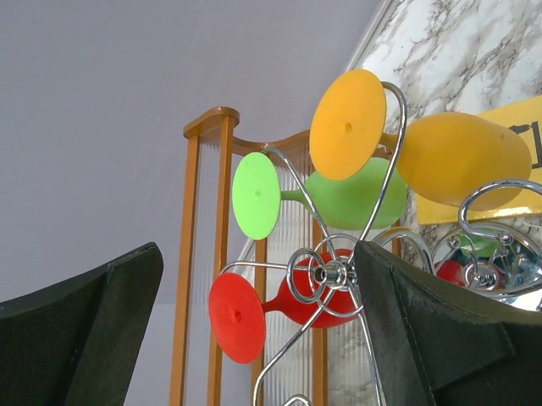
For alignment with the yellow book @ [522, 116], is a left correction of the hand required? no
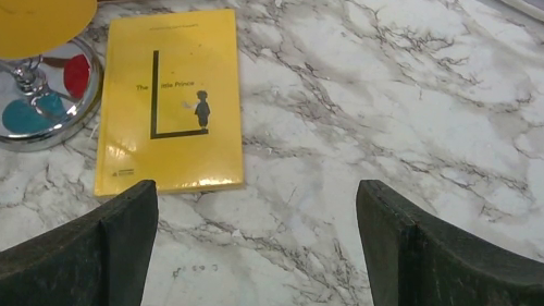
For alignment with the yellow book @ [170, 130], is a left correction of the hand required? yes
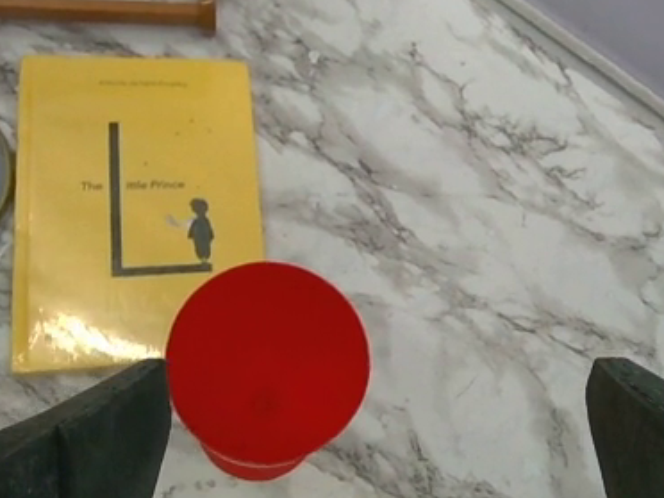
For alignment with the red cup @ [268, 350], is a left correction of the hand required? yes
